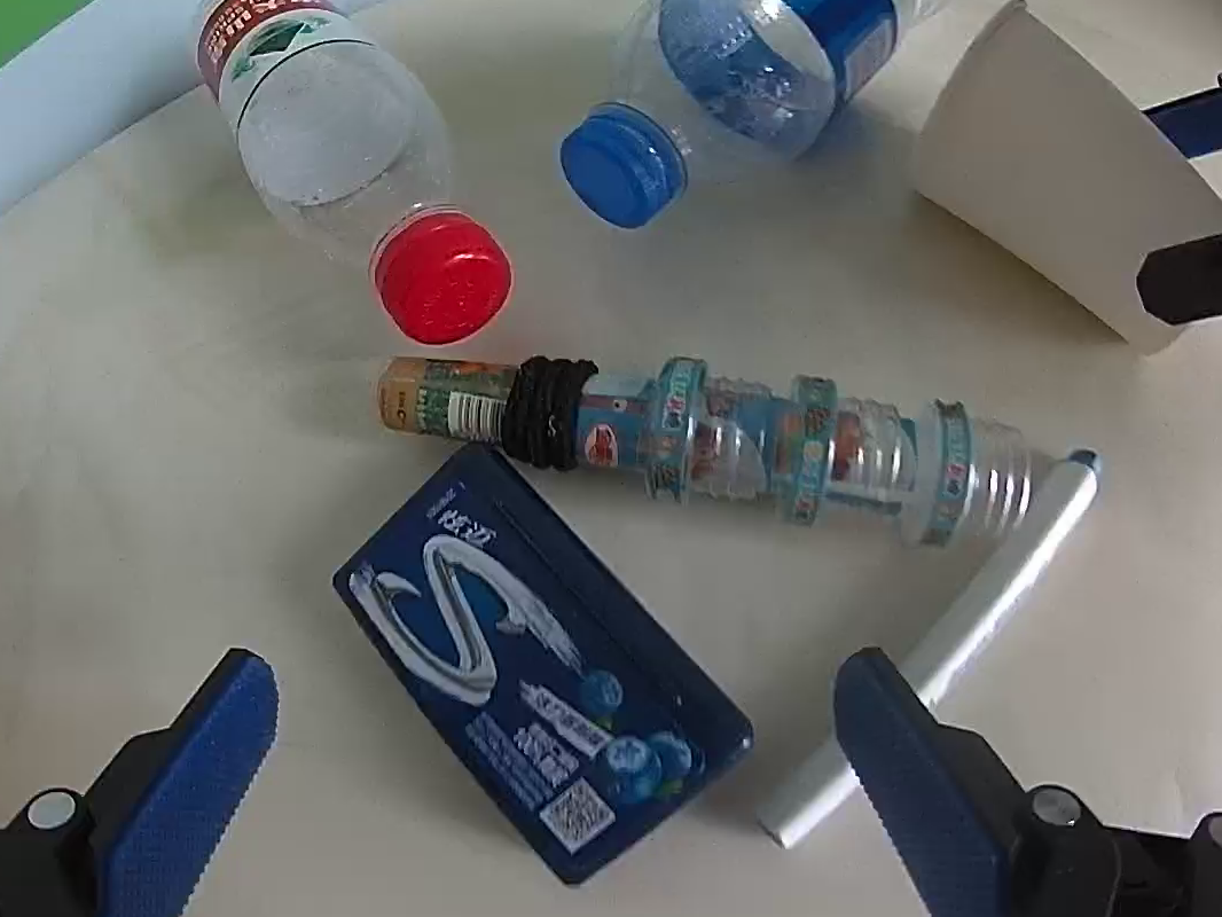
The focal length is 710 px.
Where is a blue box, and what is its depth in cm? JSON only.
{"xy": [587, 722], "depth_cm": 14.1}
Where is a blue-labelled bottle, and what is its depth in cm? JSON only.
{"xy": [734, 71], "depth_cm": 16.1}
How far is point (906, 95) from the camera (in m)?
0.216
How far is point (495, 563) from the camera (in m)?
0.156
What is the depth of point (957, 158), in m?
0.163
